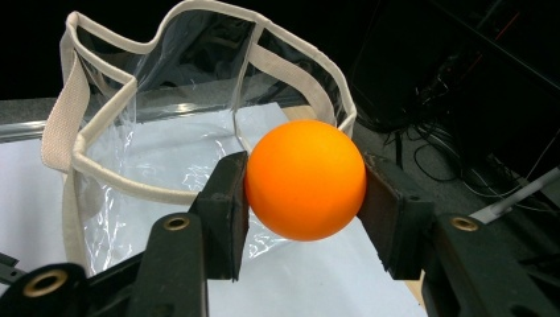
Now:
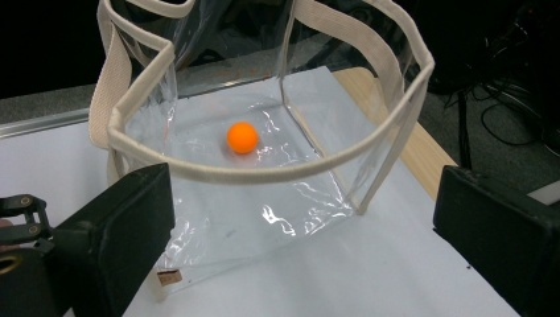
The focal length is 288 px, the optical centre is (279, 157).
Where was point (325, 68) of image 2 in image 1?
[276, 104]
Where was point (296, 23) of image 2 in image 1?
[250, 66]
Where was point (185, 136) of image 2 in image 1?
[136, 160]
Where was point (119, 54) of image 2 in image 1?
[79, 80]
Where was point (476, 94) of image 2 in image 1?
[409, 134]
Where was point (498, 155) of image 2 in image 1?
[427, 189]
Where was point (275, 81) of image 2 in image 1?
[228, 113]
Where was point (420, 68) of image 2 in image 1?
[347, 115]
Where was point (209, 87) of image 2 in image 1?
[164, 114]
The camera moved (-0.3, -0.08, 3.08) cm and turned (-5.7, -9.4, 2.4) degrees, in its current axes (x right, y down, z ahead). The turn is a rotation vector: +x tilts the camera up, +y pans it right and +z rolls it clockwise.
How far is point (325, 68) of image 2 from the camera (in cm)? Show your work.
In image 1: (276, 104)
Lens distortion: small
Corrected for the turn = (276, 104) rotated by (5.7, 9.4, -2.4) degrees = (321, 72)
Disparity in x = 321 - 325 = -4 px, too small to triangulate
Depth ~ 50.4 cm
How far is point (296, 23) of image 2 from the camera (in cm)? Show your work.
In image 1: (250, 66)
Lens distortion: small
Corrected for the turn = (250, 66) rotated by (5.7, 9.4, -2.4) degrees = (293, 34)
Disparity in y = 34 - 23 = 11 px
Pixels from centre = 34 - 157 = -123 px
Depth = (focal length * move down - pixels from centre * move ahead) / disparity = (288 * (-0.08) - (-123) * 3.08) / 11 = (-23.04 - (-378.84)) / 11 = 355.8 / 11 = 32.3 cm
